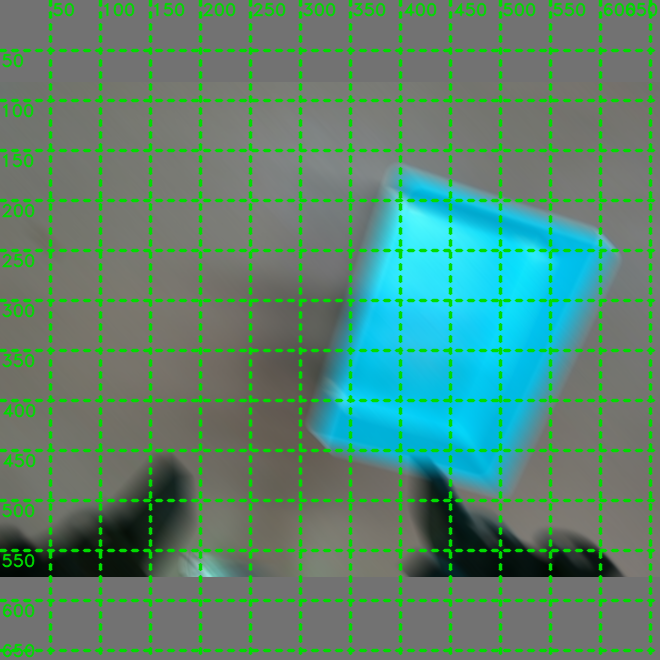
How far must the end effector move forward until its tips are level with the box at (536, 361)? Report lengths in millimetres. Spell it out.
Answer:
three hundred twenty-five millimetres
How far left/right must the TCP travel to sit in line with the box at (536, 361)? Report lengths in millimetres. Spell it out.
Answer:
two hundred sixty-six millimetres to the right
